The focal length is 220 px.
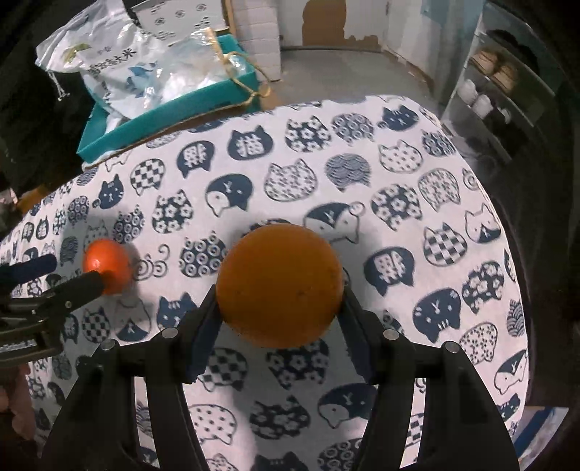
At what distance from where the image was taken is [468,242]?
5.07 inches

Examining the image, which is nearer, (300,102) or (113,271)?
(113,271)

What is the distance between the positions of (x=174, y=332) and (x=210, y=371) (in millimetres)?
85

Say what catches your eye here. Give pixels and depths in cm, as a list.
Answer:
- tangerine [106, 266]: 12.8 cm
- cat-print tablecloth [399, 203]: 15.8 cm

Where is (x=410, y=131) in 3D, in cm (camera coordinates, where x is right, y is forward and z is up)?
(12.6, 17.3, 10.0)

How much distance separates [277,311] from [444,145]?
208 mm

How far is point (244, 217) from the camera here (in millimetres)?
172

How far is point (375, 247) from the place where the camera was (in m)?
0.152

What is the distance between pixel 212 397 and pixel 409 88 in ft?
4.527

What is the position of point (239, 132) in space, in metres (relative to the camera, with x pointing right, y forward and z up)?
(-0.036, 0.182, 0.091)

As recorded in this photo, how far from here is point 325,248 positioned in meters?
0.099

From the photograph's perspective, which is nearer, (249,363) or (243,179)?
(249,363)

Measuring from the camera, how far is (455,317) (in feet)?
0.382

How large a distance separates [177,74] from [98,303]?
0.366m

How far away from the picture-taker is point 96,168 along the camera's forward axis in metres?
0.185

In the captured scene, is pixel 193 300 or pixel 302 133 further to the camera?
pixel 302 133

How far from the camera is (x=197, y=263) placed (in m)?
0.163

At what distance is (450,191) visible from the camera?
0.147m
